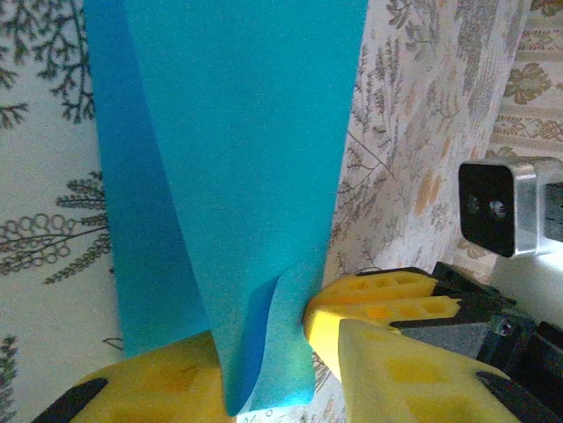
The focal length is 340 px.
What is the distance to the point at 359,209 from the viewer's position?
0.580ft

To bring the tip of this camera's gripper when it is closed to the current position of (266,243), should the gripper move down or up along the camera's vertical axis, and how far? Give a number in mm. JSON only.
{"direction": "up", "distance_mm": 24}

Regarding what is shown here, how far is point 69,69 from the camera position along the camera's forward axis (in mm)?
57

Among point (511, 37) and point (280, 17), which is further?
point (511, 37)

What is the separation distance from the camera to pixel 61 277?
0.07 metres

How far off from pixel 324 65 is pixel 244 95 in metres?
0.04

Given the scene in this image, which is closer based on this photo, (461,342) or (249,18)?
(249,18)

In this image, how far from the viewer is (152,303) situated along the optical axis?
8.3 cm

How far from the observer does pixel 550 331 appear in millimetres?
135

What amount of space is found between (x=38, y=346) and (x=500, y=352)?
0.16 metres

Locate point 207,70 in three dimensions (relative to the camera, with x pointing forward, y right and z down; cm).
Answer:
(7.8, -1.8, -3.2)

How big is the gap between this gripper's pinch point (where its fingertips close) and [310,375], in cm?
9.2

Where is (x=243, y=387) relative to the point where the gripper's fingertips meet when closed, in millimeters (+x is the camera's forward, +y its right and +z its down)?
(8, -14, 18)

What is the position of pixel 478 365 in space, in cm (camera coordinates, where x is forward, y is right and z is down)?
(6.6, 3.8, 3.0)

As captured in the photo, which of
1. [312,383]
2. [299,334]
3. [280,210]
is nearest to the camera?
[280,210]

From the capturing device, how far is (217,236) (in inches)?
3.72

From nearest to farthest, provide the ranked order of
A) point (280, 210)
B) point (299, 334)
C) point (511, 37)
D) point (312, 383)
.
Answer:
1. point (280, 210)
2. point (299, 334)
3. point (312, 383)
4. point (511, 37)

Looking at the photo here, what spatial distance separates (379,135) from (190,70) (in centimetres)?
12.0

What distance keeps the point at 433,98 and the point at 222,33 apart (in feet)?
0.64

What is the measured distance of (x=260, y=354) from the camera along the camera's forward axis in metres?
0.13

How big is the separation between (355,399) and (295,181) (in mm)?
68

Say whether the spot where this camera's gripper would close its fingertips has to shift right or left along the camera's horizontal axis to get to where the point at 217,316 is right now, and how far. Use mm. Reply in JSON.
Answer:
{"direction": "left", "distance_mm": 22}

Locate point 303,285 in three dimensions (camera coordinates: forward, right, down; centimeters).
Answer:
(14.4, 0.8, 3.1)

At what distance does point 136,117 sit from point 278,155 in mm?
48

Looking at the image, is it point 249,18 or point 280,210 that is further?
point 280,210

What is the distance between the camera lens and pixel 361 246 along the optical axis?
0.20 meters

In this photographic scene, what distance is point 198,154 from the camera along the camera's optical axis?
8.2 cm
